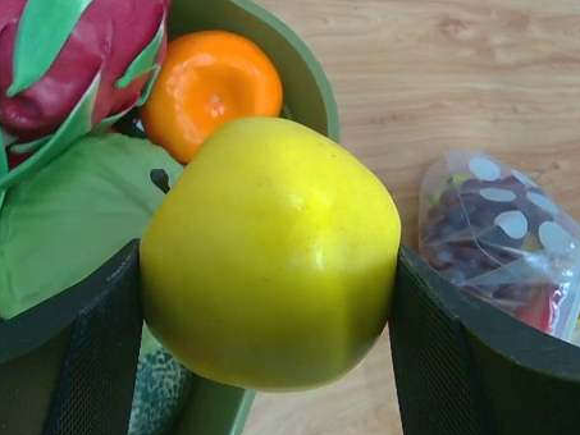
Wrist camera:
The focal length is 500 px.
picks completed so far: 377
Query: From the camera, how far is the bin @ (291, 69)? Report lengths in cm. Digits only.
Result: 30.1
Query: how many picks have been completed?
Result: 377 picks have been completed.
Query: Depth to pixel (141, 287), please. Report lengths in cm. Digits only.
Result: 12.5
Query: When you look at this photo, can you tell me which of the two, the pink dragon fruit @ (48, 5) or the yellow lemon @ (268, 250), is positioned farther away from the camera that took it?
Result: pink dragon fruit
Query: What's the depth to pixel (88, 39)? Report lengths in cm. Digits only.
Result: 19.5
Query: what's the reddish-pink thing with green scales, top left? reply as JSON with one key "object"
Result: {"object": "dragon fruit"}
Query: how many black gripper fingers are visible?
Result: Two gripper fingers are visible.
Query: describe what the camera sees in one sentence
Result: A gripper holds a yellow fruit over a green container of produce, with a clear dotted bag of dark fruit lying on a wood-grain surface to the right.
